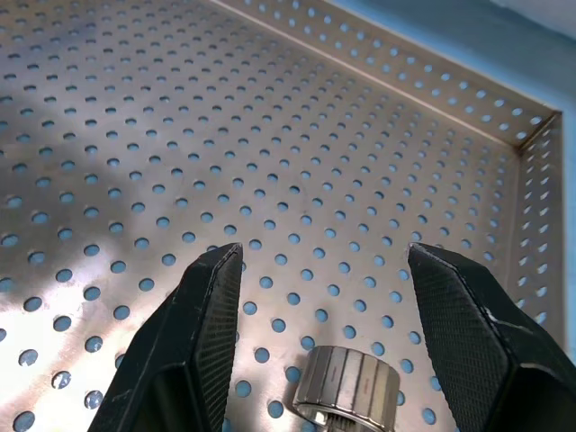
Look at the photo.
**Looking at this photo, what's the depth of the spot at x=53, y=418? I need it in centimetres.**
roughly 12.0 centimetres

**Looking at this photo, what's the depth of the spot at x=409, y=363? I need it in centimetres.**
roughly 16.0 centimetres

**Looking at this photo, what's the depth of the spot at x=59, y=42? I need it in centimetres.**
roughly 23.0 centimetres

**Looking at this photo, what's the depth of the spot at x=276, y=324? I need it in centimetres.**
roughly 15.8 centimetres

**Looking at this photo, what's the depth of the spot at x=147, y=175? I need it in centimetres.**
roughly 18.5 centimetres

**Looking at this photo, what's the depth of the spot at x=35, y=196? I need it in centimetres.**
roughly 16.4 centimetres

